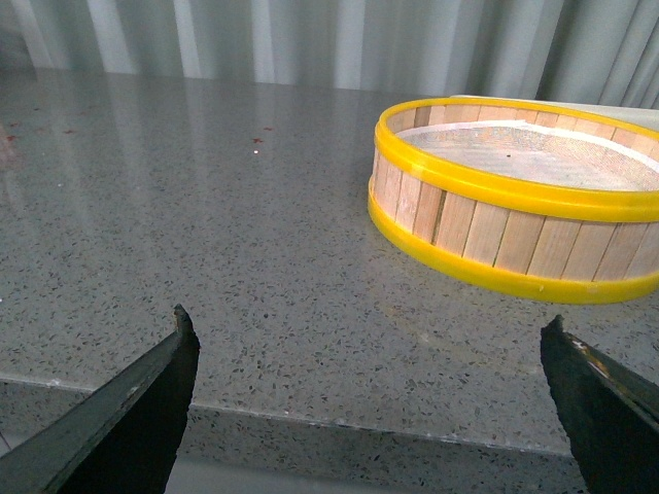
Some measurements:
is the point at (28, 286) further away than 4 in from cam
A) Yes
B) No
A) Yes
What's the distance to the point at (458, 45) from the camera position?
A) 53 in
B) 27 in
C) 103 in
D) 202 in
B) 27 in
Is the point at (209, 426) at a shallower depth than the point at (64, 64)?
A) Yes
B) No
A) Yes
